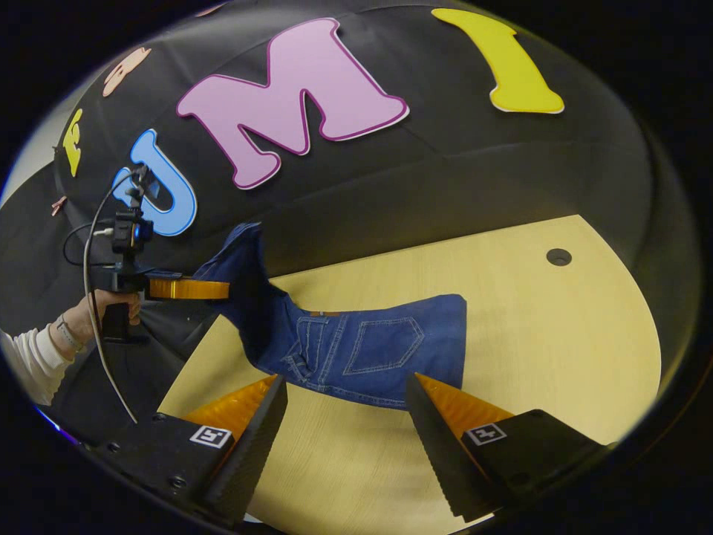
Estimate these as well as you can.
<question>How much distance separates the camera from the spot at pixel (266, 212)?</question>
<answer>47.1 centimeters</answer>
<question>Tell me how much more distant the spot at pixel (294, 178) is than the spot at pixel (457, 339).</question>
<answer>11.1 centimeters</answer>
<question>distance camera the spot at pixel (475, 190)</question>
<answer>37.9 centimeters</answer>
